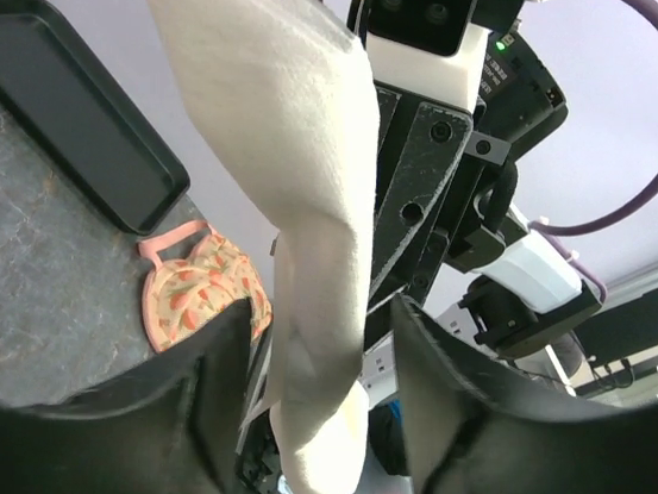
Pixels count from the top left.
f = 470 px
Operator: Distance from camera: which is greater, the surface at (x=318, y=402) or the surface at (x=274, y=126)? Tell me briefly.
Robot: The surface at (x=318, y=402).
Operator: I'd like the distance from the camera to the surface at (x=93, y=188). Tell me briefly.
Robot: Roughly 56.6 cm from the viewpoint.
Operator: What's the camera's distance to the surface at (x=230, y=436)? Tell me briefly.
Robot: Close to 11.0 cm.
